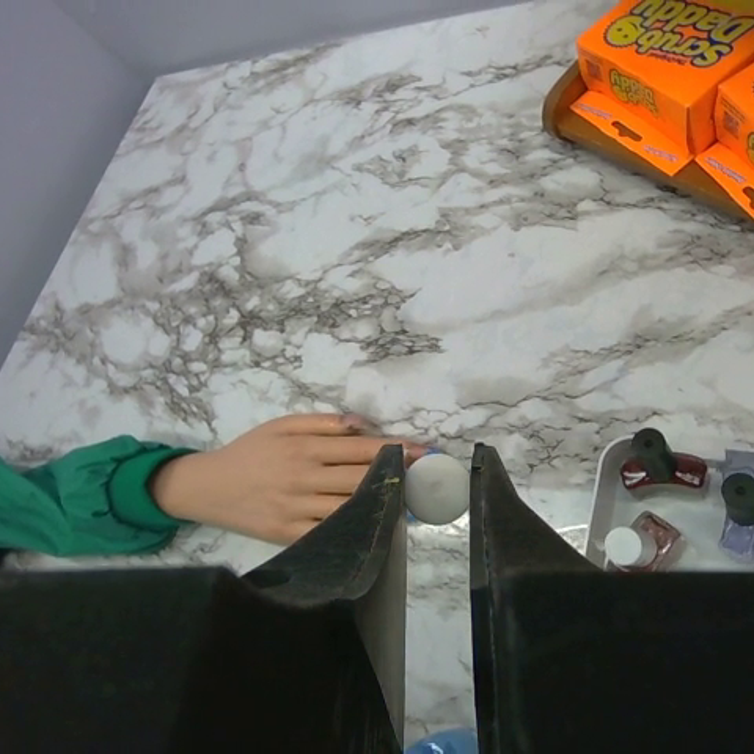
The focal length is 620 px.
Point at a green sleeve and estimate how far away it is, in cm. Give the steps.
Location: (85, 503)
Edge pixels: (71, 452), (80, 554)
Size in pixels = √((80 − 71)² + (554 − 452)²) = 102 px
Physical size ≈ 7.3 cm
Depth = focal length × physical size ÷ size in pixels = 620 × 7.3 ÷ 102 = 44.4 cm
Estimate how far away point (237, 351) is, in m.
0.51
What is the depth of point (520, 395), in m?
0.38
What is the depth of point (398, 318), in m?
0.45
